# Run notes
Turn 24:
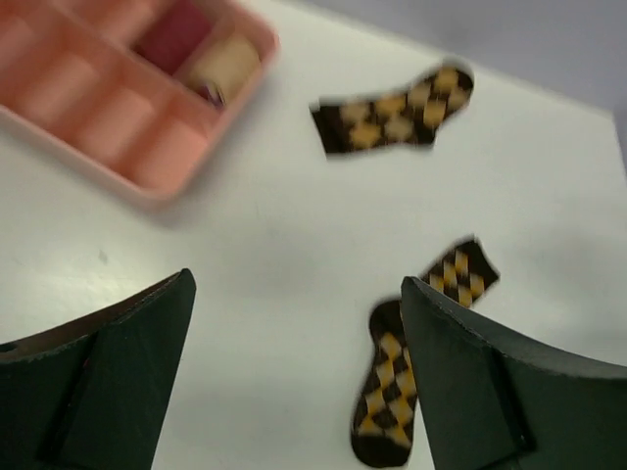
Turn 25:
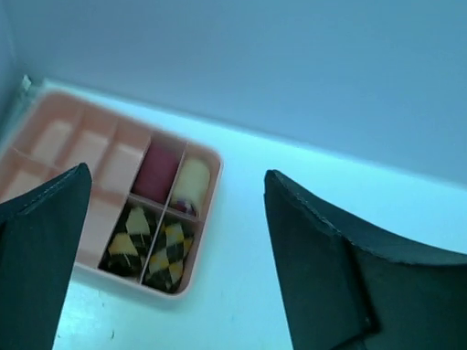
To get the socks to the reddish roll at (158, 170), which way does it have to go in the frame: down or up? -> up
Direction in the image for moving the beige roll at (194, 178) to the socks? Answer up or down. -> down
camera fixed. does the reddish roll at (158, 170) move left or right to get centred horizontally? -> right
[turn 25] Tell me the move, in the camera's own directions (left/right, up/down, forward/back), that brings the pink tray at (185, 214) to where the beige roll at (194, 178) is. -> right: 1.4 centimeters, up: 5.0 centimeters and forward: 3.4 centimeters
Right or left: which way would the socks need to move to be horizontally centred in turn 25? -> right
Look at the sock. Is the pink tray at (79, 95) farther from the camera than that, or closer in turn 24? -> closer
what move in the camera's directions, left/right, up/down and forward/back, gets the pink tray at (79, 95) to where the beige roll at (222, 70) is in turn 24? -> right: 12.6 centimeters, up: 3.9 centimeters and forward: 3.9 centimeters
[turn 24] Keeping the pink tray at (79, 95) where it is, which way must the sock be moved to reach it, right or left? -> left
